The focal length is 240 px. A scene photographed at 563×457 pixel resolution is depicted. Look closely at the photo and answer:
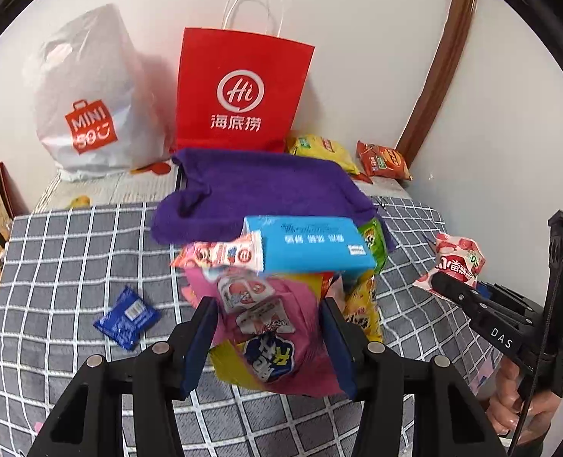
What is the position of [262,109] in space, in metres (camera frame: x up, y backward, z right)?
(0.226, -0.403, -0.033)

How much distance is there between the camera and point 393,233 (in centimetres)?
41.6

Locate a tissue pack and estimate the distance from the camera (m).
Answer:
(310, 244), 0.265 m

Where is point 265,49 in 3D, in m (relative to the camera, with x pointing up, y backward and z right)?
(0.308, -0.317, -0.022)

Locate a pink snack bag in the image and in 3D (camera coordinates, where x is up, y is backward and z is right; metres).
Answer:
[271,321], at (-0.044, -0.105, -0.004)

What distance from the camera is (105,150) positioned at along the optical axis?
1.016 ft

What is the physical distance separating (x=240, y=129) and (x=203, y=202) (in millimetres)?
172

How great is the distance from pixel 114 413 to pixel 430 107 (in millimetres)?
870

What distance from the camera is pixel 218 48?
29.5 cm

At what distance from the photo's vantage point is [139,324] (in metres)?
0.189

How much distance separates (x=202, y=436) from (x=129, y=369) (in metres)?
0.155

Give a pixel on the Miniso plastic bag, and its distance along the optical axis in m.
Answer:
[87,103], 0.235 m

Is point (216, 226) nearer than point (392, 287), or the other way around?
point (216, 226)

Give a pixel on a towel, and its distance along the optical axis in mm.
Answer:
(263, 185), 426 mm

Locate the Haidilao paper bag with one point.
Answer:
(242, 91)

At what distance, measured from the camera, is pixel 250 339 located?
0.341 feet

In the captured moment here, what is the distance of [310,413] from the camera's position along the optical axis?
0.589ft

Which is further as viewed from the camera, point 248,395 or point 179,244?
point 179,244

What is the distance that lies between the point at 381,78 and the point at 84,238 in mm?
752

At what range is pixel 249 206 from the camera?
37.2cm

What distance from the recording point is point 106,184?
0.334 meters

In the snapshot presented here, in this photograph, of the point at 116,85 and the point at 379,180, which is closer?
the point at 116,85
